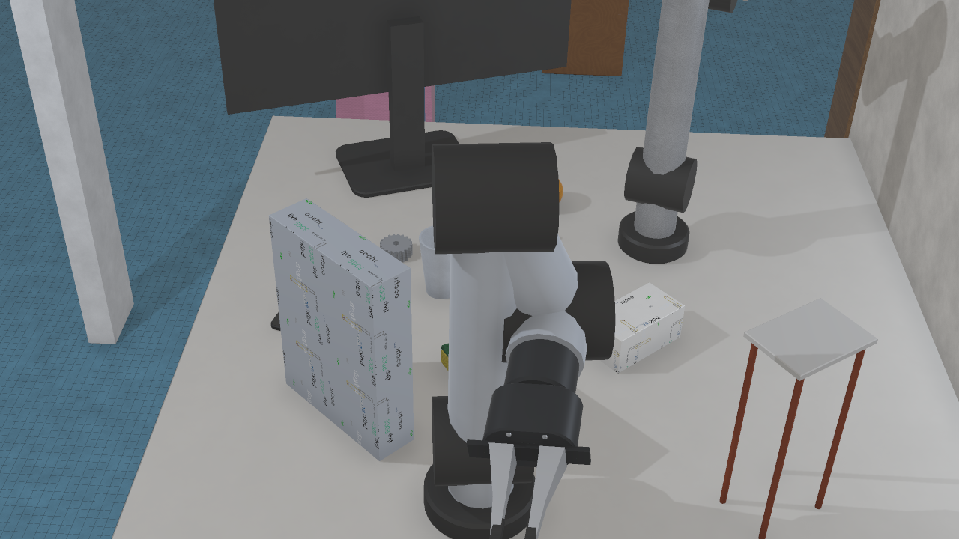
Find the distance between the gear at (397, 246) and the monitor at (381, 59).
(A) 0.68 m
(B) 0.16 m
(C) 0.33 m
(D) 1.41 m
C
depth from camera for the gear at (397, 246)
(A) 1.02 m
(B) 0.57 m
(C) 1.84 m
C
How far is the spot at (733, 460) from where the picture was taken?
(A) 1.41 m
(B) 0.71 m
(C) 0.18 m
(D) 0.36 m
A
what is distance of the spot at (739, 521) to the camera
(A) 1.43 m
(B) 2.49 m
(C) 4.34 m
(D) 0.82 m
A
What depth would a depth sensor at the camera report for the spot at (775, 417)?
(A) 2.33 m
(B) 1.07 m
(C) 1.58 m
C
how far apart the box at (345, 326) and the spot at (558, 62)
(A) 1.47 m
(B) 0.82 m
B
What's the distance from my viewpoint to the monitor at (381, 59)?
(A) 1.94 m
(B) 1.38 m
A
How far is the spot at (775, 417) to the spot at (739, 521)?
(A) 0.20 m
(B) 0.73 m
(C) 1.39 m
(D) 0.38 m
A
